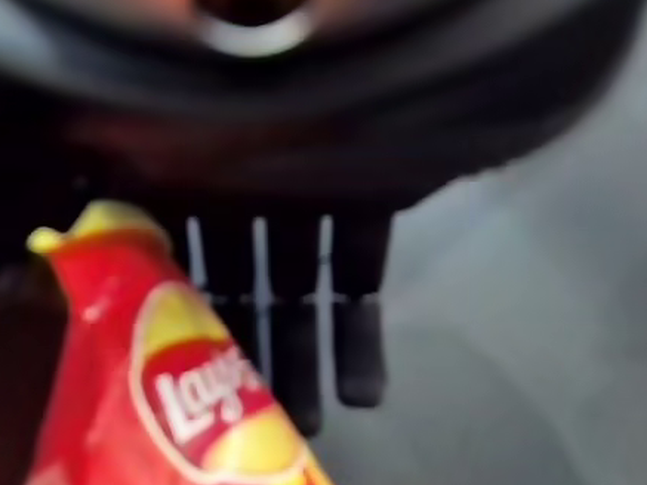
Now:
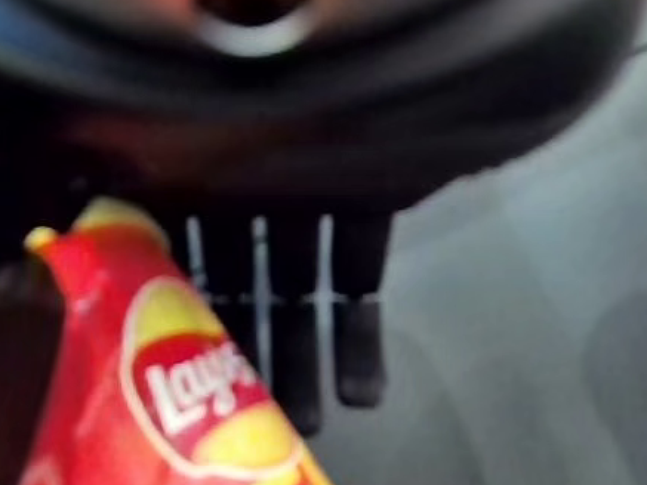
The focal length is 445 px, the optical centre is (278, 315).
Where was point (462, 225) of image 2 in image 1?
[610, 137]
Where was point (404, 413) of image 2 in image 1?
[597, 328]
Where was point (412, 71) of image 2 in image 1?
on the gripper
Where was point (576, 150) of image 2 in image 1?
out of view
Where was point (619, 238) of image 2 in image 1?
out of view
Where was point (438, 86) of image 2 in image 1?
on the gripper
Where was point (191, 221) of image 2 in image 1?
on the gripper
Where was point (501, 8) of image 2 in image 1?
on the gripper
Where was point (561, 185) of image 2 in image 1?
out of view
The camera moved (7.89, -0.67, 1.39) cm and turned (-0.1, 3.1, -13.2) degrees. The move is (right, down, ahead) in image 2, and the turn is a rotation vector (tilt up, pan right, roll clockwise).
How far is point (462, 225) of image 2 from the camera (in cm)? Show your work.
Match in image 1: (610, 137)
Lens distortion: small
With the camera's turn undone = (610, 137) rotated by (0.1, -3.1, 13.2) degrees = (604, 218)
Parallax in x = 604 - 462 = 142 px
Pixels from centre = 604 - 278 = 326 px
Depth = (focal length * move right - pixels from centre * move ahead) / parallax = (445 * 7.89 - 326 * 1.39) / 142 = (3511.05 - 453.14) / 142 = 3057.91 / 142 = 21.5 cm
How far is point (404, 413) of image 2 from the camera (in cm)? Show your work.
Match in image 1: (597, 328)
Lens distortion: small
With the camera's turn undone = (597, 328) rotated by (0.1, -3.1, 13.2) degrees = (551, 394)
Parallax in x = 551 - 404 = 147 px
Pixels from centre = 551 - 278 = 273 px
Depth = (focal length * move right - pixels from centre * move ahead) / parallax = (445 * 7.89 - 273 * 1.39) / 147 = (3511.05 - 379.47) / 147 = 3131.58 / 147 = 21.3 cm
